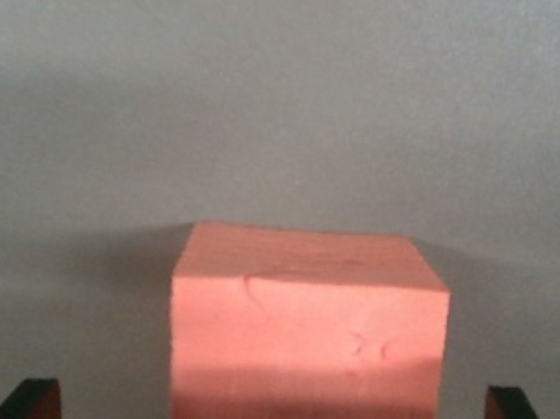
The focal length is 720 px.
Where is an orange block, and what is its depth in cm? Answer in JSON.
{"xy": [305, 390], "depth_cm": 14.8}
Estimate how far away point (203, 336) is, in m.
0.146
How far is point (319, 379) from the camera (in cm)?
14.8
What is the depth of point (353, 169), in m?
0.208
